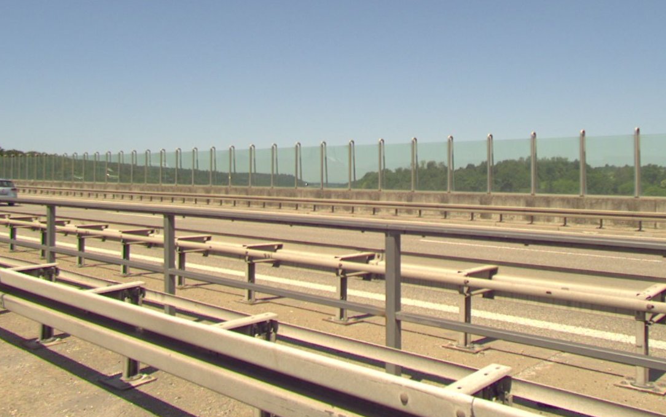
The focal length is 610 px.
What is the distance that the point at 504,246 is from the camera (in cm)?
1605

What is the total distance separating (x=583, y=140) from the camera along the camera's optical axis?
23.3 meters

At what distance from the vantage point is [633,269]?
37.2 ft

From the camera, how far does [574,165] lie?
23525 millimetres

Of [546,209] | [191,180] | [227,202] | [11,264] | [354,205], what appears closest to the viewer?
[11,264]

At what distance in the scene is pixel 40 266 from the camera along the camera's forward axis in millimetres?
9657

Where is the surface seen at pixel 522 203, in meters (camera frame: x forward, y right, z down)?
(24.85, 7.75, -0.23)

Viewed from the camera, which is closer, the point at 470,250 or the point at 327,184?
the point at 470,250

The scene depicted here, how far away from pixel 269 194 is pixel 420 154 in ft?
35.1

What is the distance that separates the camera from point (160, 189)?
43.8 m

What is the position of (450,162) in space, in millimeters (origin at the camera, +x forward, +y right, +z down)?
(27289, 5263, -2028)

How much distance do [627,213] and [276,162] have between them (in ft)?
64.6

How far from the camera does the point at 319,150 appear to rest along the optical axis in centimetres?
3256

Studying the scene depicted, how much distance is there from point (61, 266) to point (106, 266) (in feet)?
2.17

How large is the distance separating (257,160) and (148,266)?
25898mm

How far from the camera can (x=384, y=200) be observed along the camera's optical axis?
29.7m

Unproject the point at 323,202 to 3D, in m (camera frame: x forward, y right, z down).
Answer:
(32.53, -0.49, -0.32)

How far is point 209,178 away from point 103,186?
14.3 metres

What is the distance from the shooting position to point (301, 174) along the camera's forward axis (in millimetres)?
34270

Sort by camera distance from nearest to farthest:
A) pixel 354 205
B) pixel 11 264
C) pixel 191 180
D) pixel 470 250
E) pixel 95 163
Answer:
pixel 11 264, pixel 470 250, pixel 354 205, pixel 191 180, pixel 95 163

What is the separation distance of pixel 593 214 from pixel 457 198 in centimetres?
655

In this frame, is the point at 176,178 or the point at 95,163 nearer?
the point at 176,178
